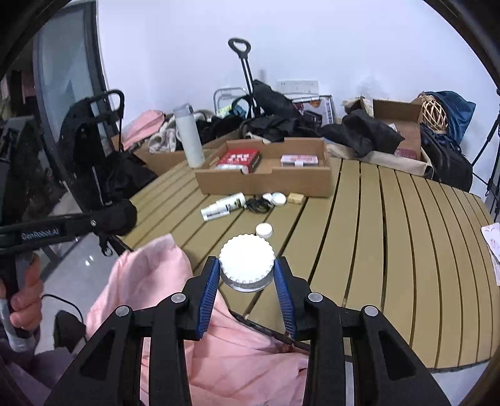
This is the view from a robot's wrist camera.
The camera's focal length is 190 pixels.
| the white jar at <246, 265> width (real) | 3.4 cm. |
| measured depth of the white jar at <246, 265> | 11.8 cm. |
